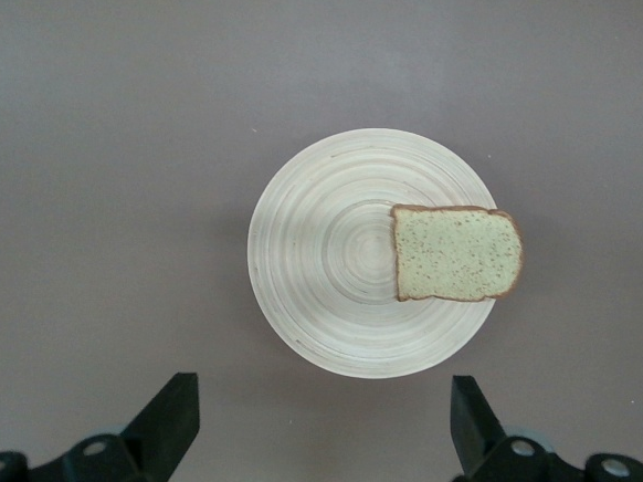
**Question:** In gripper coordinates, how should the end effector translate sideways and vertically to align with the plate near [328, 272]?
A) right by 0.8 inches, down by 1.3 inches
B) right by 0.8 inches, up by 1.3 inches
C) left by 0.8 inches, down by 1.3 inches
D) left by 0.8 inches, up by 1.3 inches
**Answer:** C) left by 0.8 inches, down by 1.3 inches

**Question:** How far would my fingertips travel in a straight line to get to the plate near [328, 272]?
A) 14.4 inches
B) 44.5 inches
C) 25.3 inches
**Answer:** A) 14.4 inches

